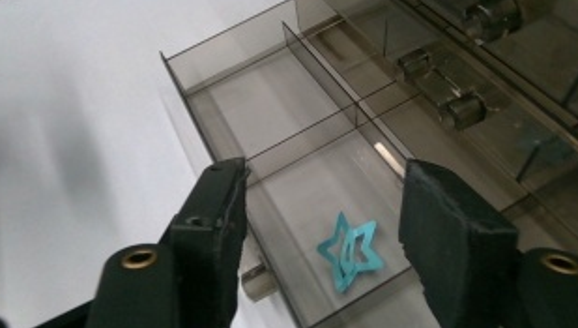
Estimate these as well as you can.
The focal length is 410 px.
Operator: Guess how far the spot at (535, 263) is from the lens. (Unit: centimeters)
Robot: 6.4
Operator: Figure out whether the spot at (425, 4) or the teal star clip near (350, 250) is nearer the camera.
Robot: spot at (425, 4)
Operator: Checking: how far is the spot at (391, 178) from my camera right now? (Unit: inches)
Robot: 7.0
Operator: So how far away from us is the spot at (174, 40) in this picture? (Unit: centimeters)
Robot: 26.3
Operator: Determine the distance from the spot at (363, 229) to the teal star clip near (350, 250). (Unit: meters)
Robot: 0.010
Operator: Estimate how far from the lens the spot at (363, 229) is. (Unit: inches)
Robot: 6.5
